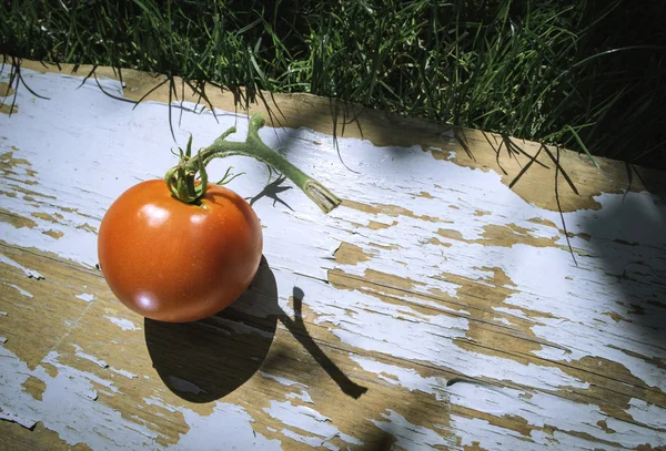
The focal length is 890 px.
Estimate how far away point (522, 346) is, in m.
0.408
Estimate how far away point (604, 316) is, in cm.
41.2
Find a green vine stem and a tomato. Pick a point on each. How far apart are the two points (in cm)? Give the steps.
Green vine stem: at (249, 147), depth: about 38.3 cm
Tomato: at (179, 250), depth: about 36.0 cm
Offset across the image: about 5.1 cm
Depth offset = 38.3 - 36.0 = 2.3 cm
Distance = sqrt(offset across the image^2 + depth offset^2) = sqrt(5.1^2 + 2.3^2) = 5.6 cm
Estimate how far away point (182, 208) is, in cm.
36.4
